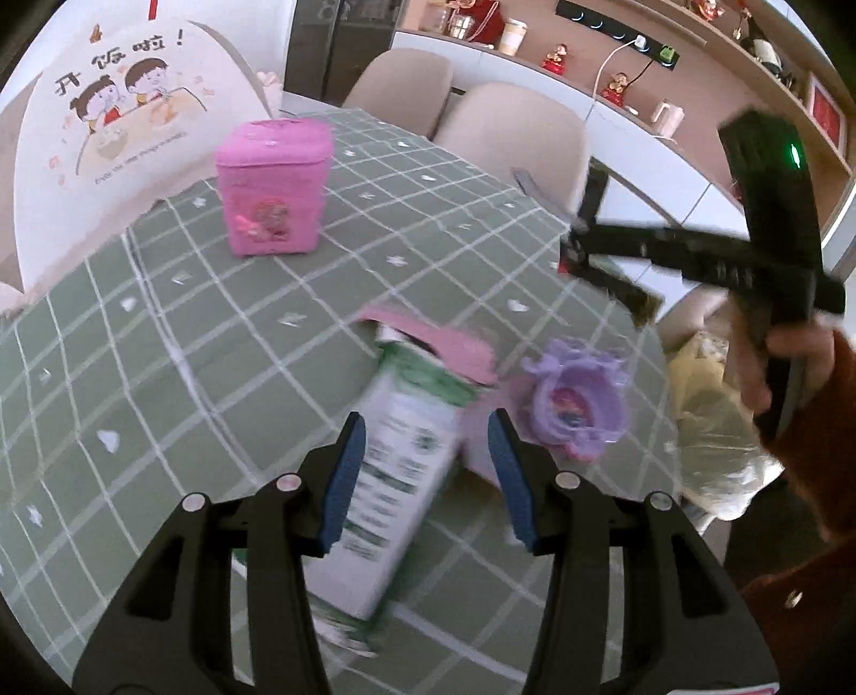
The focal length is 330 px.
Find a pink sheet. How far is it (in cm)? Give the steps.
Location: (439, 342)
Edge pixels: (366, 306), (495, 370)
Apparent size = √((495 - 366)² + (370 - 306)²) = 144 px
Physical size ≈ 9.9 cm
Depth = focal length · physical size / apparent size = 330 · 9.9 / 144 = 22.7 cm
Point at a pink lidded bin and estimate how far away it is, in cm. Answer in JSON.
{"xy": [273, 197], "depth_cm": 18.6}
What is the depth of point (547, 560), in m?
0.153
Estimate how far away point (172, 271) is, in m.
0.199
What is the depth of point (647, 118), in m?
0.721
